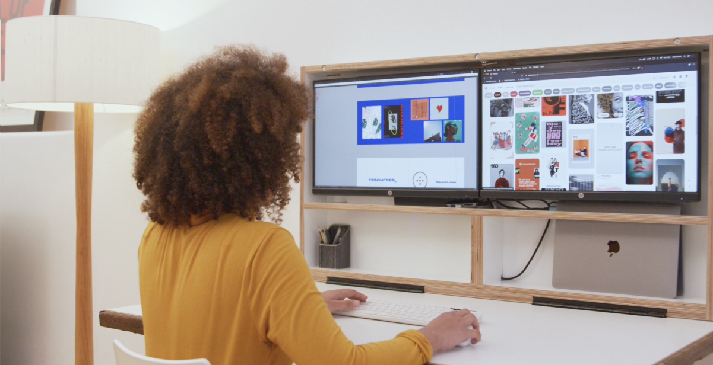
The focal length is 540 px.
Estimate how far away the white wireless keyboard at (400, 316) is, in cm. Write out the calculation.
Edge pixels: (334, 312), (482, 314)
True span ≈ 37.0 cm
Span in pixels = √((482 − 334)² + (314 − 312)²) = 148 px
Depth = focal length × true span / span in pixels = 540 × 37.0 / 148 = 135.0 cm
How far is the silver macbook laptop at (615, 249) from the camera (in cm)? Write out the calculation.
Edge pixels: (553, 250), (680, 250)
True span ≈ 34.7 cm
Span in pixels = 680 − 553 = 127 px
Depth = focal length × true span / span in pixels = 540 × 34.7 / 127 = 147.5 cm
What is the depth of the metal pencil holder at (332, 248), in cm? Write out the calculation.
Edge pixels: (334, 224), (334, 268)
True span ≈ 15.6 cm
Span in pixels = 268 − 224 = 44 px
Depth = focal length × true span / span in pixels = 540 × 15.6 / 44 = 191.5 cm
